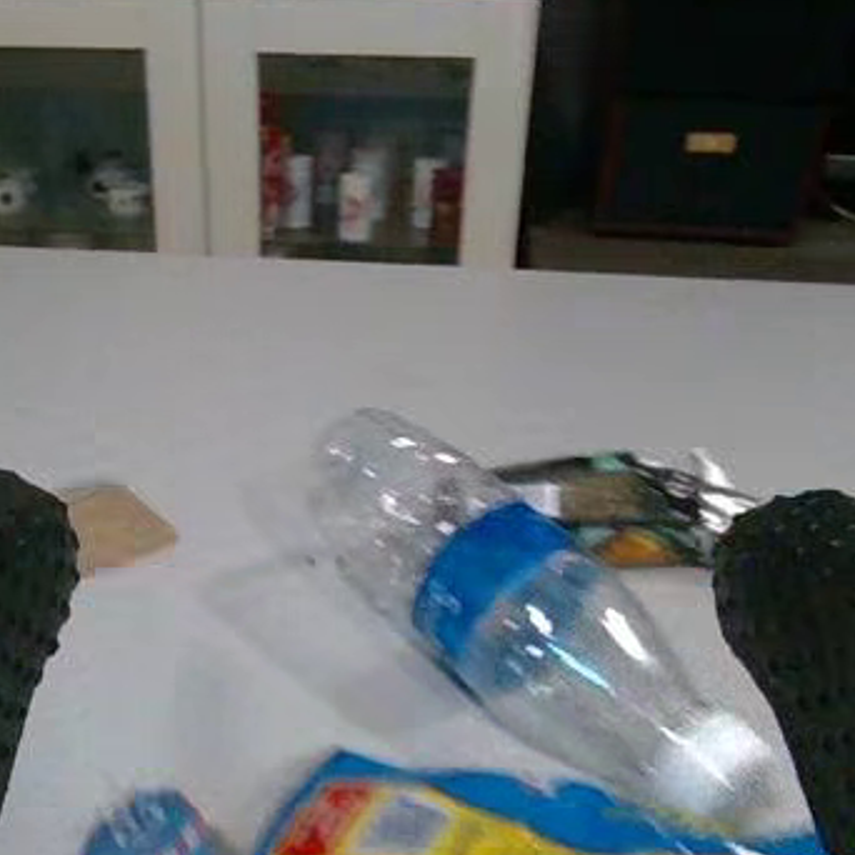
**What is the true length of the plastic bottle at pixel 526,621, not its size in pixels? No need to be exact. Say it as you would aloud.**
Fifteen centimetres

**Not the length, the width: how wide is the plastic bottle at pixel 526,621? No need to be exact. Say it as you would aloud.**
Five centimetres

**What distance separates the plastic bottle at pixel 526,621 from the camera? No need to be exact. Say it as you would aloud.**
Twenty-six centimetres

